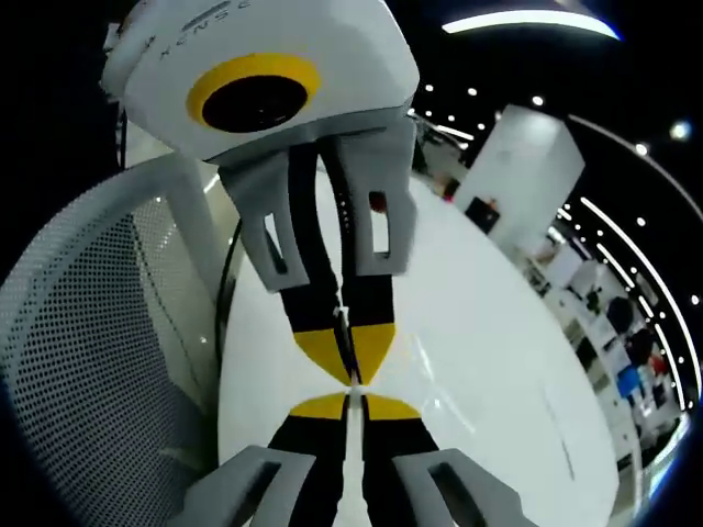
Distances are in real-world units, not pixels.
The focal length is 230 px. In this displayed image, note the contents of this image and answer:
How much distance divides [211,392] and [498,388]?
40.4cm

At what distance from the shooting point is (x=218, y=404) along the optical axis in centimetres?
16.1

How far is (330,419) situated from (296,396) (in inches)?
5.24

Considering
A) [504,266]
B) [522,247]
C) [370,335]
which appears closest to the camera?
[370,335]

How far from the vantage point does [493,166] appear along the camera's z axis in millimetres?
2015

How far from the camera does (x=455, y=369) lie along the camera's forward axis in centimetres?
29.9

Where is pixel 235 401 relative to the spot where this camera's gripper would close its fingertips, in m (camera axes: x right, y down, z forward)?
(-0.111, 0.050, 0.035)

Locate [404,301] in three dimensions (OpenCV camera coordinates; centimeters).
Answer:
(8.6, 3.7, 37.2)

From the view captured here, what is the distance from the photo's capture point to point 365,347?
0.116 meters

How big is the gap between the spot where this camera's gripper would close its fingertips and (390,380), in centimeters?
13.7

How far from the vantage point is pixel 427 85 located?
3.035 m

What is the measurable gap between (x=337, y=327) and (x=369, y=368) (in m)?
0.030

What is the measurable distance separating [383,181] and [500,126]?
9.729 feet

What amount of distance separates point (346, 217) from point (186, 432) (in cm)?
20.3

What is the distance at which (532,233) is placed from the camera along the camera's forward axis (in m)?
1.939

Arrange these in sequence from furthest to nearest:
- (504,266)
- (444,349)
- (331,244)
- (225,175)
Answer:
(504,266), (331,244), (444,349), (225,175)

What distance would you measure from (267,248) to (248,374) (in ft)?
0.473

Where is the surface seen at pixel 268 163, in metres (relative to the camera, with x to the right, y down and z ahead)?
(-0.034, -0.048, 0.083)

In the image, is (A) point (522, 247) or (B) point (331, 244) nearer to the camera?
(B) point (331, 244)

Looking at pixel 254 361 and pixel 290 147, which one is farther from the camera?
pixel 254 361

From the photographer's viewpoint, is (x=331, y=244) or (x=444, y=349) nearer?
(x=444, y=349)

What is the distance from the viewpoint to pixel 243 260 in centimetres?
28.9

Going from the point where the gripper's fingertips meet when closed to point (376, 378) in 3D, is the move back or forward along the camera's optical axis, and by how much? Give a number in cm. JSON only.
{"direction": "forward", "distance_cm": 11.5}

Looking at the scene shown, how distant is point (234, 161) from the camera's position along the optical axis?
7.7 centimetres

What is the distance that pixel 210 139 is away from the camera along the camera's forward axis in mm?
54

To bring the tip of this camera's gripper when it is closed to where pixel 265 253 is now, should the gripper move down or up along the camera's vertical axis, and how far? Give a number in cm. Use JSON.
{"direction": "up", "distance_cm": 6.7}

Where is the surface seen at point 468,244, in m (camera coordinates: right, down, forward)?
(0.467, -0.138, 0.845)
